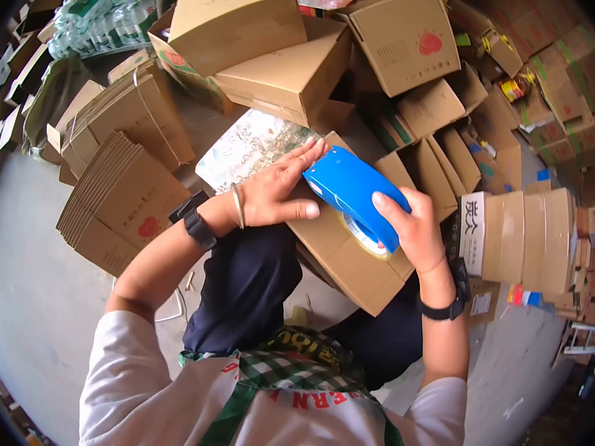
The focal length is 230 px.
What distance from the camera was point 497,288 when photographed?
59.7 centimetres

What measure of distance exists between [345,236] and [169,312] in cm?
70.0

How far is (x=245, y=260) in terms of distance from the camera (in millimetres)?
308

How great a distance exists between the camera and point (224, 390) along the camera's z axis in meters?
0.187

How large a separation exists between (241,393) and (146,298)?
6.69 inches

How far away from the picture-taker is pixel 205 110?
74.7cm

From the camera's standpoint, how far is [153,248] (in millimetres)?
249

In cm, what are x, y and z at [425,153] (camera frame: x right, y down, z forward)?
(42.4, -23.0, 64.8)

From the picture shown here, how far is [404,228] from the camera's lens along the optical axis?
9.10 inches

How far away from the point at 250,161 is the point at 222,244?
0.311 meters

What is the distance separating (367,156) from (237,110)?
54.4cm

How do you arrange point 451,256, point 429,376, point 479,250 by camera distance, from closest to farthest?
1. point 429,376
2. point 479,250
3. point 451,256

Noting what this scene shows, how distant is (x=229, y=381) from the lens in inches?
8.02

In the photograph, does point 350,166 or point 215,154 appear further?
point 215,154

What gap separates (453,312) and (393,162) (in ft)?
1.723

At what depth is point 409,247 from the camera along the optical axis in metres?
0.235

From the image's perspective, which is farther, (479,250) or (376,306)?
(479,250)

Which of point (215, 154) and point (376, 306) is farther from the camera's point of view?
point (215, 154)

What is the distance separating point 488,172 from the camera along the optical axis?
2.558 ft

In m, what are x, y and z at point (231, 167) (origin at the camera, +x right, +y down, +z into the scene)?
(-0.171, -0.141, 0.564)

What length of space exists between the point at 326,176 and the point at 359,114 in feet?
2.293

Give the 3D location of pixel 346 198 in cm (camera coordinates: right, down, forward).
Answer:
(5.7, -2.9, 26.0)

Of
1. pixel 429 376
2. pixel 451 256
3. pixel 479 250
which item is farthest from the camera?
pixel 451 256
